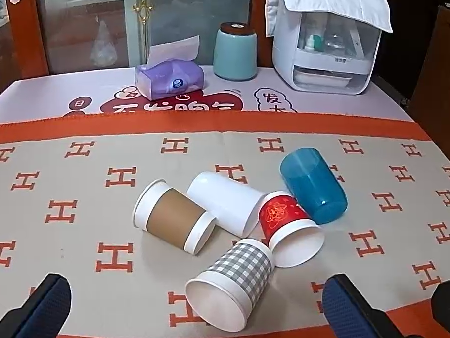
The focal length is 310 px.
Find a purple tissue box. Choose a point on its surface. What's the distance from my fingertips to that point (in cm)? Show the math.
Where the fingertips would meet: pixel (193, 270), depth ≈ 13.1 cm
Purple tissue box: pixel (168, 79), depth ≈ 63.1 cm
Ahead = object depth - fingertip depth = 63.1 - 13.1 = 50.0 cm
Right of the fingertips ≈ -5.4 cm
Down from the fingertips ≈ -27.8 cm
Straight-line distance = √(ahead² + right² + down²) = √(50.0² + (-5.4)² + (-27.8)²) = 57.5 cm
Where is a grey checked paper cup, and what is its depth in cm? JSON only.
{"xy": [233, 284], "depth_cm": 27.2}
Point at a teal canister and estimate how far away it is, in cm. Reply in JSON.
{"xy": [235, 52], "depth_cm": 67.2}
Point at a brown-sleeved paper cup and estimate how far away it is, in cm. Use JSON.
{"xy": [176, 220], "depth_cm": 34.4}
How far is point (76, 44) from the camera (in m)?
0.759
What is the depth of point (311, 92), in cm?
70.1
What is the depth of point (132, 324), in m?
0.304
